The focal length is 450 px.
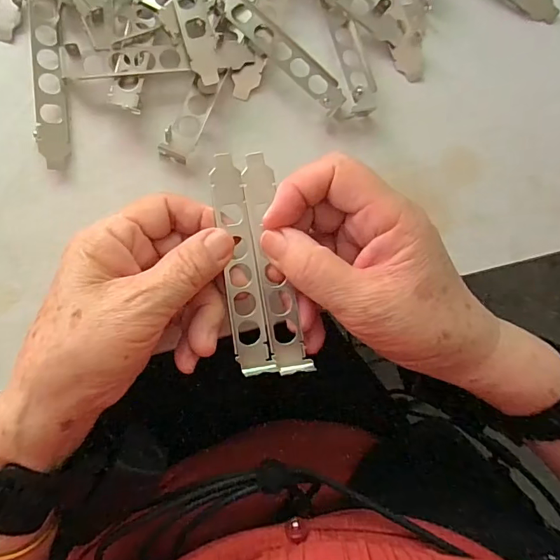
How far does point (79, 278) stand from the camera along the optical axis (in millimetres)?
208

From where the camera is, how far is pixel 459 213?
31.7 cm

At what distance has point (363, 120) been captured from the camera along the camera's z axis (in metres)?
0.297

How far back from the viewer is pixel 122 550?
0.292 m

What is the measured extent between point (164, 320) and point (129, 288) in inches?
0.91

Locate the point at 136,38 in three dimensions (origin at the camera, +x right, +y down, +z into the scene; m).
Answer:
(-0.089, -0.150, 0.257)

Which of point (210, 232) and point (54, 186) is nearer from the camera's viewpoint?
point (210, 232)

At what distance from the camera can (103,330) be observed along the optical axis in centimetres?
20.1

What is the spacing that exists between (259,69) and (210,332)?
0.558ft

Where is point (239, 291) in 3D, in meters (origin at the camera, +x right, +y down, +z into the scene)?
(-0.023, 0.006, 0.247)

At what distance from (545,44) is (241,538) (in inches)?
14.82

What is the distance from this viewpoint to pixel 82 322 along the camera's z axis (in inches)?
7.91

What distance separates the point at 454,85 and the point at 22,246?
305mm

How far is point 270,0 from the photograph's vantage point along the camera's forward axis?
271mm

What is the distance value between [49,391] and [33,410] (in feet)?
0.048

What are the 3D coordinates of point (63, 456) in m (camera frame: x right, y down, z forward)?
(-0.115, 0.092, 0.237)

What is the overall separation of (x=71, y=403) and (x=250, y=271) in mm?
111

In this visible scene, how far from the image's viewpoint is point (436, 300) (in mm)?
231

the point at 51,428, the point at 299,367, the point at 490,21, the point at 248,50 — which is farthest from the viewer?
the point at 490,21

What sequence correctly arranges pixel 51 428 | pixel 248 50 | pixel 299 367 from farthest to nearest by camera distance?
pixel 248 50
pixel 299 367
pixel 51 428

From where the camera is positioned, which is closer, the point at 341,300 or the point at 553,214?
the point at 341,300

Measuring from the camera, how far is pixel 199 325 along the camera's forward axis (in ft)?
0.778

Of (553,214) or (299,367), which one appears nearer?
(299,367)
